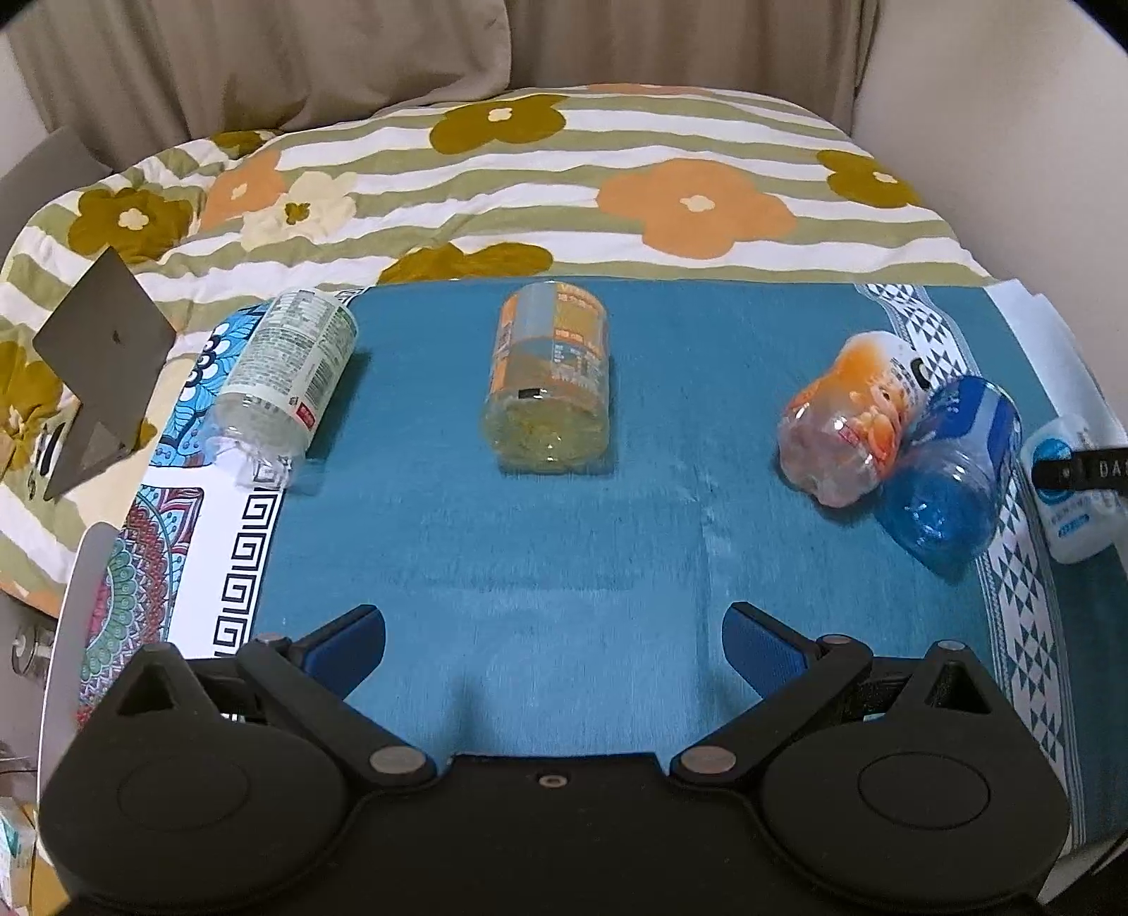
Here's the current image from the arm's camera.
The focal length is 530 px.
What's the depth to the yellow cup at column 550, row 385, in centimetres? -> approx. 21.9 cm
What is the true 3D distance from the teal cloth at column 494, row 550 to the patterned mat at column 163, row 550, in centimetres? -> approx. 21.3 cm
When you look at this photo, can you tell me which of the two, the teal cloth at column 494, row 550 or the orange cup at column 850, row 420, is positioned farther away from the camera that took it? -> the teal cloth
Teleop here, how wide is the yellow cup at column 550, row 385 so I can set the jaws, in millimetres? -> approx. 55 mm
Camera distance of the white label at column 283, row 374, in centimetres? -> approx. 24.2 cm
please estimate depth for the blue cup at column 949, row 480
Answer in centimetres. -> approx. 18.9 cm
